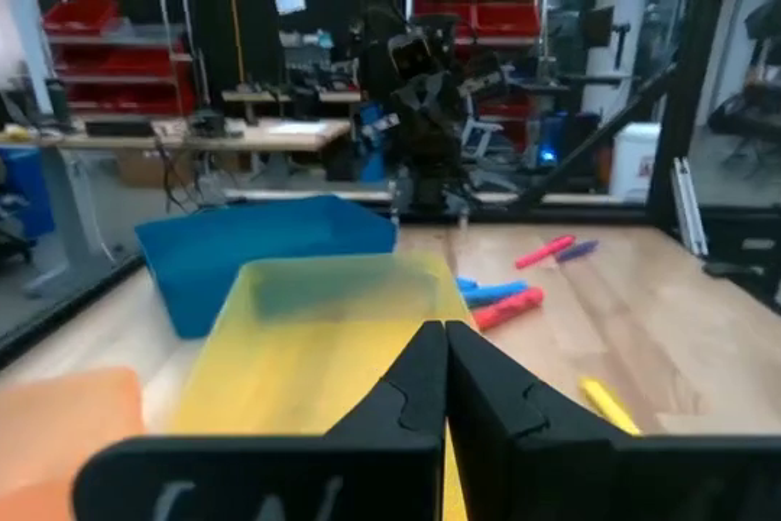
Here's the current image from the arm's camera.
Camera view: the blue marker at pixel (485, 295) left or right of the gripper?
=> Right
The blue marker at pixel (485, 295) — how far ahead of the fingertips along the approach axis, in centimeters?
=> 35.7 cm
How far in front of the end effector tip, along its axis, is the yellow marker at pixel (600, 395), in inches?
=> 7.9 in
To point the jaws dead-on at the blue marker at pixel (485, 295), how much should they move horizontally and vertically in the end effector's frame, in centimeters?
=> Right by 7.3 cm and down by 14.4 cm
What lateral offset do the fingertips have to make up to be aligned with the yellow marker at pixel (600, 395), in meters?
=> Right by 0.137 m
